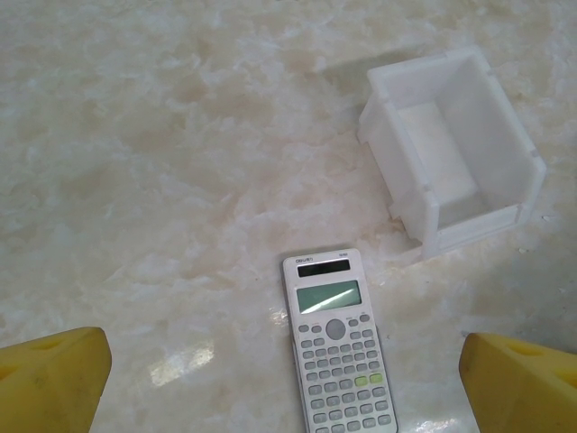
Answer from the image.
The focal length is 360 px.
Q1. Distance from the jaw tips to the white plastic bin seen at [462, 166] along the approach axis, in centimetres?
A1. about 31.6cm

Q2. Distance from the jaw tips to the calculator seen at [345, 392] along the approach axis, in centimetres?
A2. about 14.6cm

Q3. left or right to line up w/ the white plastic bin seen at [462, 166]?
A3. right

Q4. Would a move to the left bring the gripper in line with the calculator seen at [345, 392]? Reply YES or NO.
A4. NO

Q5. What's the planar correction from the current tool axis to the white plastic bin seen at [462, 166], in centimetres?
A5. 19.9cm right, 4.9cm down

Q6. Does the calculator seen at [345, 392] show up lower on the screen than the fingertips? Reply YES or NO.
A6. YES

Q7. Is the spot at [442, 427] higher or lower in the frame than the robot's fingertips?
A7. lower

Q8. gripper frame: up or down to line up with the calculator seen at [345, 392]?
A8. down

